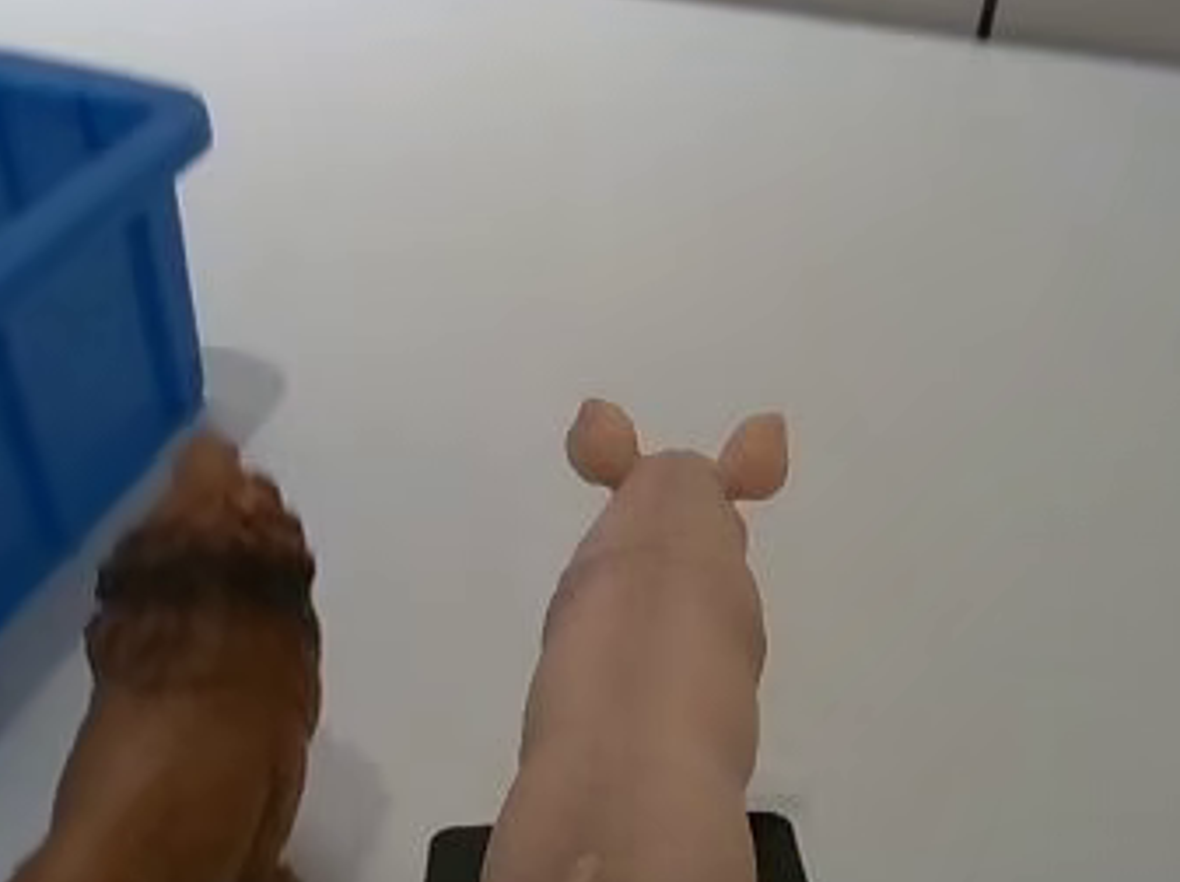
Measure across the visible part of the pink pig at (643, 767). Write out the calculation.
Real size ≈ 2.7 cm
Edge pixels: (519, 758), (749, 776)
Size in pixels = √((749 − 519)² + (776 − 758)²) = 231 px
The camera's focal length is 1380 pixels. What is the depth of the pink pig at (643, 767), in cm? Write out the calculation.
Distance from the camera = focal length × real size / size in pixels = 1380 × 2.7 / 231 = 16.1 cm
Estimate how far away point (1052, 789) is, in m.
0.249
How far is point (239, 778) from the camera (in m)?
0.188
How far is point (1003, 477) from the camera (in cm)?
31.6
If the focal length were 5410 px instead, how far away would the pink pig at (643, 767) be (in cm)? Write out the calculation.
Distance from the camera = focal length × real size / size in pixels = 5410 × 2.7 / 231 = 63.2 cm
